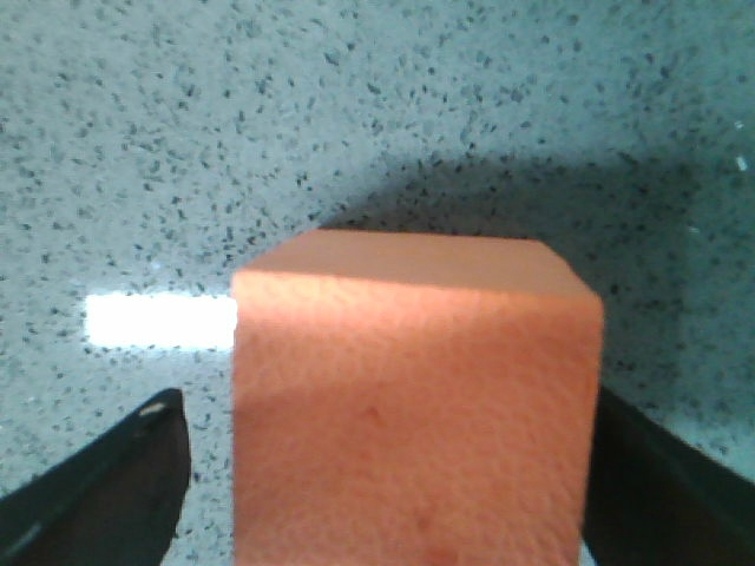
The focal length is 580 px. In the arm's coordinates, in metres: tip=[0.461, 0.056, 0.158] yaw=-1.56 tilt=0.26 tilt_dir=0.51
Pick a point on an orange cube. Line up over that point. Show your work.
Orange cube: pixel (415, 370)
Going straight down, the gripper lands at: (388, 428)
Gap right in the picture: about 0.006 m
Gap up in the picture: about 0.017 m
Picture right, in the arm's axes = (cos(yaw), sin(yaw)) = (cos(-1.56), sin(-1.56)) = (0.011, -1.000)
Picture up, in the arm's axes = (-sin(yaw), cos(yaw)) = (1.000, 0.011)
Move = gap right * picture right + gap up * picture up = 0.006 * (0.011, -1.000) + 0.017 * (1.000, 0.011) = (0.017, -0.006) m
Goal = tip + move = (0.461, 0.056) + (0.017, -0.006) = (0.478, 0.050) m
Length of the move = sqrt(0.017^2 + (-0.006)^2) = 0.018 m
Lined up to begin with (within 0.02 m)? 0.018 < 0.02, so yes
